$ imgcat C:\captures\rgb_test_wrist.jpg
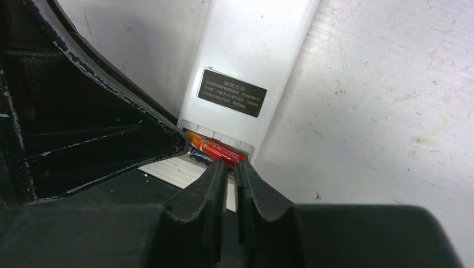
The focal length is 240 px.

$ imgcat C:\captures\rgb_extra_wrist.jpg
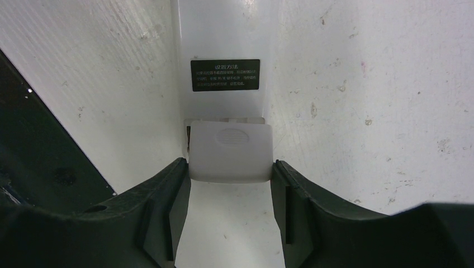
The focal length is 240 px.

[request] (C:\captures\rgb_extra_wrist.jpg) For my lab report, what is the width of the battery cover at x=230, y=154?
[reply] around 0.048 meters
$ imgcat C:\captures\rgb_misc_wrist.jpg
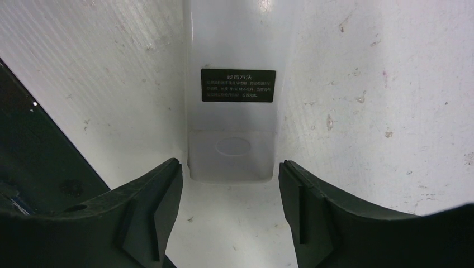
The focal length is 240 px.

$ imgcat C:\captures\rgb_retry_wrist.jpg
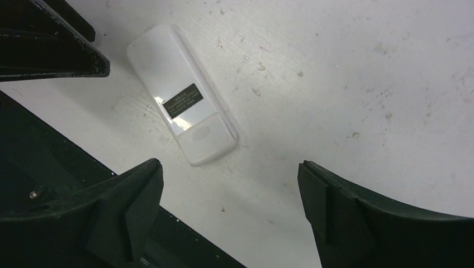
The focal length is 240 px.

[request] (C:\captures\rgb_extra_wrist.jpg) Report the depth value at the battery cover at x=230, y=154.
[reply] around 0.138 meters
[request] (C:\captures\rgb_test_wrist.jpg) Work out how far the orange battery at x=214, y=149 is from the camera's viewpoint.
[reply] around 0.152 meters
